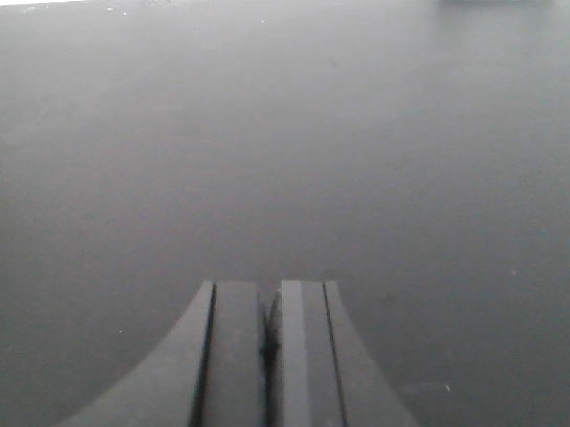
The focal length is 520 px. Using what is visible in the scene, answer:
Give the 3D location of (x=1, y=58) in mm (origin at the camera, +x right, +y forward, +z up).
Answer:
(-349, 624, 192)

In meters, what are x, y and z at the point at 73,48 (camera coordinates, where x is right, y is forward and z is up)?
(-0.267, 0.643, 0.209)

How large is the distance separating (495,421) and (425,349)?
0.043 meters

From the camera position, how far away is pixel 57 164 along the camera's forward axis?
1.375 feet

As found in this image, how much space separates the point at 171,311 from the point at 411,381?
0.130 m

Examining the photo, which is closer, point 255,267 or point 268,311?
point 268,311

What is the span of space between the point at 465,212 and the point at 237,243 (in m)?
0.151

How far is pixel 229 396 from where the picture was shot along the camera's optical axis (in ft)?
0.275

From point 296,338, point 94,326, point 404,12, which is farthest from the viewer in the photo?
point 404,12

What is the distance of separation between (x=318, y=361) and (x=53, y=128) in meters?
0.452

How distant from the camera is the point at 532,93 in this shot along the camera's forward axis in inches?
18.71

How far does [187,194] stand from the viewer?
14.87 inches

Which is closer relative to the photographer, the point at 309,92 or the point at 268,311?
the point at 268,311

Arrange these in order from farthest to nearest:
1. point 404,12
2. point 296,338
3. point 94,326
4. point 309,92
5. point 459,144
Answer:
point 404,12 → point 309,92 → point 459,144 → point 94,326 → point 296,338

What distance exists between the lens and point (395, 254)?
31.5 cm

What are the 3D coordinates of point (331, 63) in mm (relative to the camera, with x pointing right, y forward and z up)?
(51, 561, 165)

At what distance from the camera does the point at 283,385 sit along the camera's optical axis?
0.084 meters

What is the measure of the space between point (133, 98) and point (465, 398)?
1.359 ft

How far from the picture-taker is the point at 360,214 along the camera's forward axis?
34.8 cm

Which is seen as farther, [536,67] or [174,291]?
[536,67]

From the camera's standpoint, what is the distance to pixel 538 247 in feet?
1.032

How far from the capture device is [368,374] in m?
0.086

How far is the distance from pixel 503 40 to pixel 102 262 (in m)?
0.500
